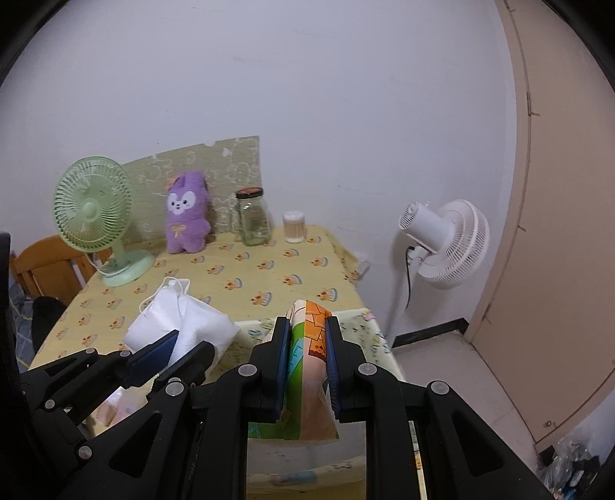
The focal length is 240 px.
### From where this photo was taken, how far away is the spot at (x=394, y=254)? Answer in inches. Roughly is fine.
33 in

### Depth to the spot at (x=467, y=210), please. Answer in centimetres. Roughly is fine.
56 cm

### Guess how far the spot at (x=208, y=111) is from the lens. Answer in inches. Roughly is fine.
20 in

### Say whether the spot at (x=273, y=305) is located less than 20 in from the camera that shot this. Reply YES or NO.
YES

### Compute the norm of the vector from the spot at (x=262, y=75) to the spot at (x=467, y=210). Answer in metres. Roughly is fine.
0.70 m

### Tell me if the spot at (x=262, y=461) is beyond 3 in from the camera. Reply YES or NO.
YES

